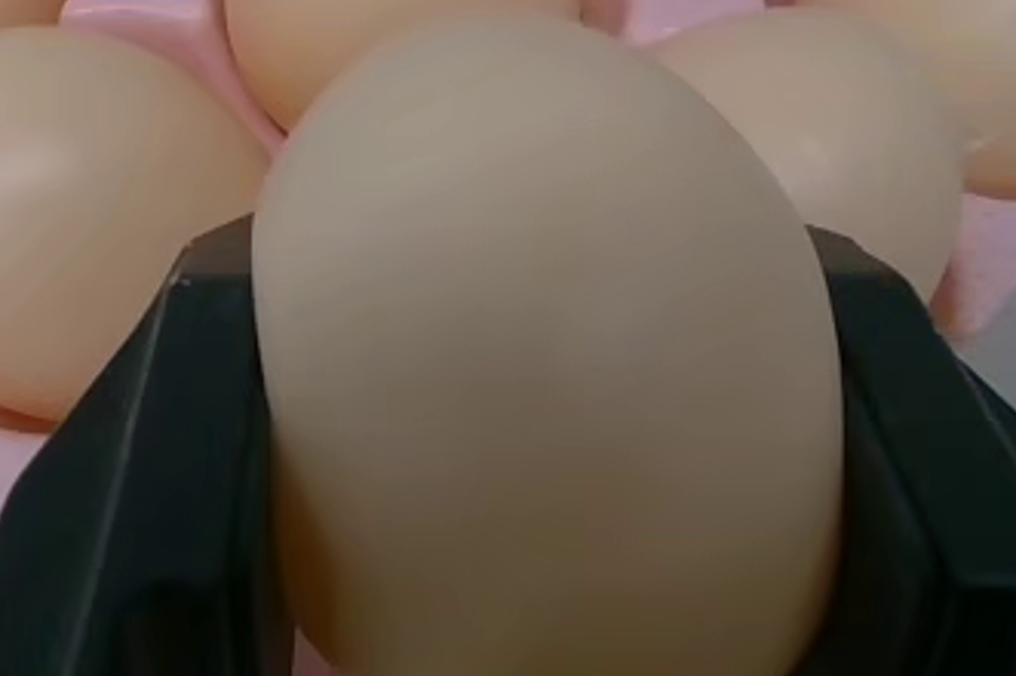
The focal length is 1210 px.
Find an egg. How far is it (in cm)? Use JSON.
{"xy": [547, 336], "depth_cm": 6.4}
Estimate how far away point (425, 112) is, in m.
0.07
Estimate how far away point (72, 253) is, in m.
0.11
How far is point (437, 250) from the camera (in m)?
0.07
